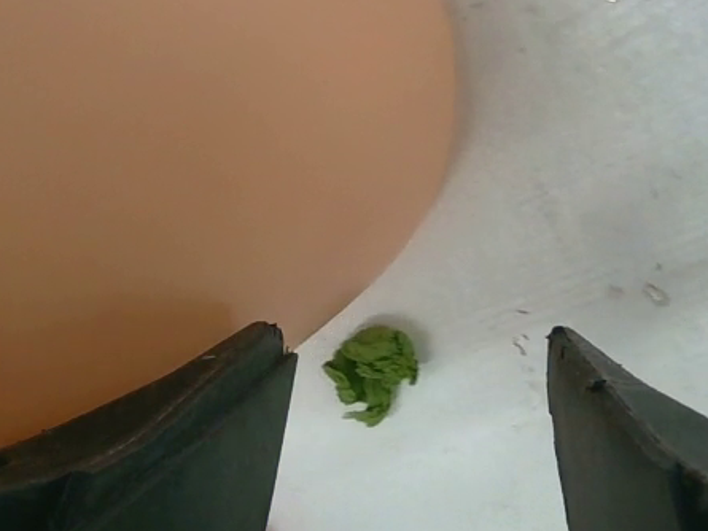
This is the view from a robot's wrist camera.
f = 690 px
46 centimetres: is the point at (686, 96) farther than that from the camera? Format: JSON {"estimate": false}
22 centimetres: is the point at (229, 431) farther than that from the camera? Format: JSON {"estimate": false}
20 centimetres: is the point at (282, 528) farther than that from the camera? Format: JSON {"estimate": true}
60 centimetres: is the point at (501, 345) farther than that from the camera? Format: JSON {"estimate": false}
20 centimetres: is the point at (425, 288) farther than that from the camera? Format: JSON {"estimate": true}
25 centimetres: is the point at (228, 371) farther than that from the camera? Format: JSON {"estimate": false}
